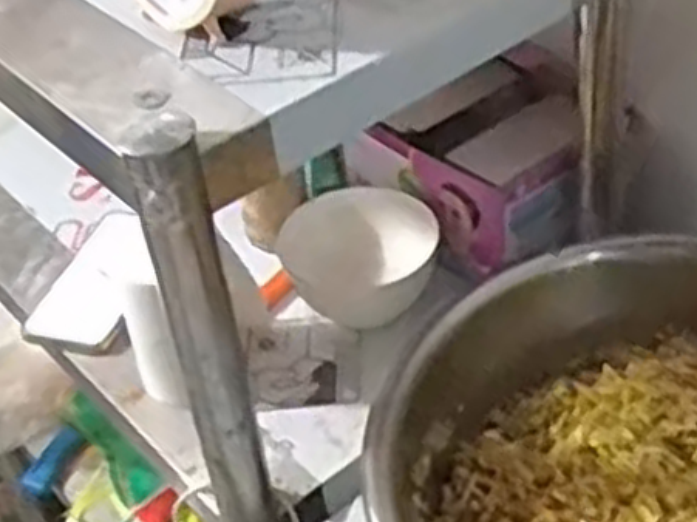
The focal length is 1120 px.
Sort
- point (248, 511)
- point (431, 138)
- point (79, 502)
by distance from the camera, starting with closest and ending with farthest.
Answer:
point (248, 511), point (431, 138), point (79, 502)

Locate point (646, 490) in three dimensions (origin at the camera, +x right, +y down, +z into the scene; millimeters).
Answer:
(179, 138, 678)

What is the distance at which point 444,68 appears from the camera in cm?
64.1

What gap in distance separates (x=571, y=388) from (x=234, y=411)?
237mm

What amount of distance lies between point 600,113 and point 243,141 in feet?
1.073

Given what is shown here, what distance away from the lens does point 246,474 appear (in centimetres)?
71.5

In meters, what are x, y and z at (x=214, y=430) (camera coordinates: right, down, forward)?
(-0.080, 0.100, 0.674)

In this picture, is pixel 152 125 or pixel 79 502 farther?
pixel 79 502

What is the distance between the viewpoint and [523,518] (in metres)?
0.696

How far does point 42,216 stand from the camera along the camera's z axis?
1.056m

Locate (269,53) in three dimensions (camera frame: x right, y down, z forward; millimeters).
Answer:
(-46, -121, 643)

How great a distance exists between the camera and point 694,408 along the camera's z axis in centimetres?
73.1

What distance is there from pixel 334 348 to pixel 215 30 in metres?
0.316

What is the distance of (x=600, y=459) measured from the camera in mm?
708

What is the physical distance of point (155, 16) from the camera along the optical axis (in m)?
0.684

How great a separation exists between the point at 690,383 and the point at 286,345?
0.310m

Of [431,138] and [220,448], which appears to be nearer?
[220,448]

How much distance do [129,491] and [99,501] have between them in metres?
0.058

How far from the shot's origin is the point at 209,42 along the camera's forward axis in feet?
2.122

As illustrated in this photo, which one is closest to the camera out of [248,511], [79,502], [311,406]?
[248,511]

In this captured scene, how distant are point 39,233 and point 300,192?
0.250 m

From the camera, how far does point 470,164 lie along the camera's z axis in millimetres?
903

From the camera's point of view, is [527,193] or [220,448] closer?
[220,448]
